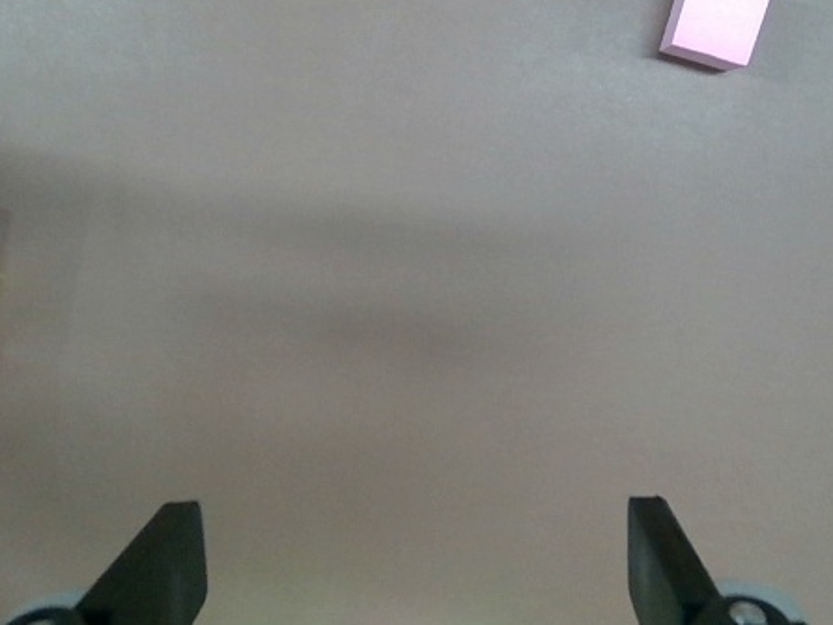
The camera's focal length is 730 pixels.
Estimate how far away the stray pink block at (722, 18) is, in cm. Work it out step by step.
True size ≈ 6.5 cm
Edges: (675, 4), (759, 30)
Size in pixels = √((759 - 675)² + (30 - 4)²) = 88 px
Depth = focal length · true size / size in pixels = 730 · 6.5 / 88 = 53.9 cm
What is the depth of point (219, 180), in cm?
65.1
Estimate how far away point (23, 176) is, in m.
0.669
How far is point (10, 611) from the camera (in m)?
0.750
